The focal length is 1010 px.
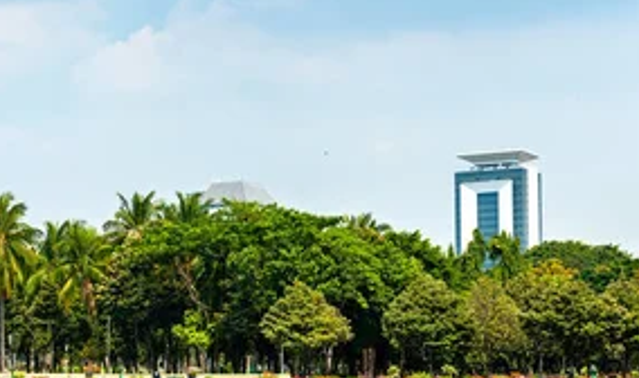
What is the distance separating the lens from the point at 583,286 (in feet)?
216

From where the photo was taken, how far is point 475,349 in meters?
69.3

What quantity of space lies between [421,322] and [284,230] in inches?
469

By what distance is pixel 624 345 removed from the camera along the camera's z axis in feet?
221

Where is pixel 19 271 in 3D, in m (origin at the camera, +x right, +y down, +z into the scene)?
(-23.63, 6.43, 77.53)

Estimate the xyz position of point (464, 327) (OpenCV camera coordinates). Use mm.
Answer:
(9750, 9363, 68135)

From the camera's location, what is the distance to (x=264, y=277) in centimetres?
7031

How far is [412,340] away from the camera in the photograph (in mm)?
68135

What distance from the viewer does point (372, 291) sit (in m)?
72.3

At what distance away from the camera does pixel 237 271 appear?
71.8 meters

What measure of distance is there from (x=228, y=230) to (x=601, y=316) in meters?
27.5

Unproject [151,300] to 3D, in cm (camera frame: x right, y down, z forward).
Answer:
(-1331, 883, 7876)

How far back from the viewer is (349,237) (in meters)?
72.9

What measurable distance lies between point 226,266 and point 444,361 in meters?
17.7

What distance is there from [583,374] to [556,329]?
1253 centimetres

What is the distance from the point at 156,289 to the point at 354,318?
52.1 ft

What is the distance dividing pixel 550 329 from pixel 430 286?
28.4 ft

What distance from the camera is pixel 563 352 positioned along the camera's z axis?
66956 mm
